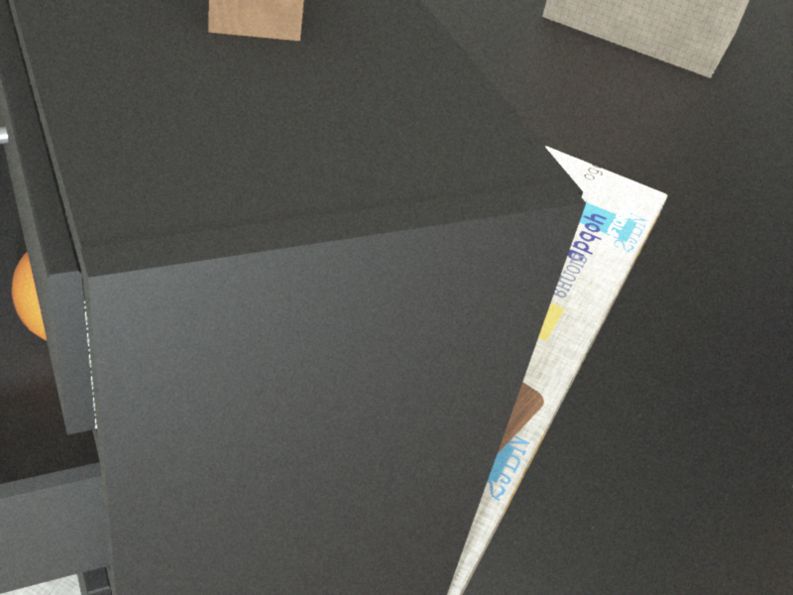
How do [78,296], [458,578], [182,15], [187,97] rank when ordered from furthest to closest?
[458,578] → [182,15] → [187,97] → [78,296]

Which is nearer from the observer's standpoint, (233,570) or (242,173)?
(242,173)

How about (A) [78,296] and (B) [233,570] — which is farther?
(B) [233,570]

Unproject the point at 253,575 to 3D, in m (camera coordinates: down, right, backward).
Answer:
(0.148, -0.076, -0.514)

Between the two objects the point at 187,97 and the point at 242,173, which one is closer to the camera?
the point at 242,173

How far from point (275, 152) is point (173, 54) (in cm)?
8.7

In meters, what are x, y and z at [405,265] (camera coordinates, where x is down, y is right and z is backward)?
(-0.013, 0.004, -0.394)

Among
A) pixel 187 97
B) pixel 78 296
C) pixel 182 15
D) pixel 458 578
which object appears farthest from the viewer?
pixel 458 578

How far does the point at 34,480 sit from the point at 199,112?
0.604 ft

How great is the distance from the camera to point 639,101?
2.795m

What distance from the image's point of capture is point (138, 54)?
0.445 metres

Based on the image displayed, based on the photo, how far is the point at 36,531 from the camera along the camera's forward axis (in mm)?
459

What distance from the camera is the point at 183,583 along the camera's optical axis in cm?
49.3

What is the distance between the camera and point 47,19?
456mm

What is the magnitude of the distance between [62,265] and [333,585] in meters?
0.278

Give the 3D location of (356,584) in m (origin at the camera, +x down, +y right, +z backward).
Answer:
(0.168, -0.024, -0.568)

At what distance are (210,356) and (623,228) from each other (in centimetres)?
70.0

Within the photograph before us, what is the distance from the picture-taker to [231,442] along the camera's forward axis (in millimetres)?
429

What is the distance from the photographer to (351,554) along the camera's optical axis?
541 millimetres

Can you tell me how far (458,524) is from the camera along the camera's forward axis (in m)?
0.566

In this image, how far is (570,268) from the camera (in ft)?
3.098

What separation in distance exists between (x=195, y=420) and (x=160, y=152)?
0.370ft

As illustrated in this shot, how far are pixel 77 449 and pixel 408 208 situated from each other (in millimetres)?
272
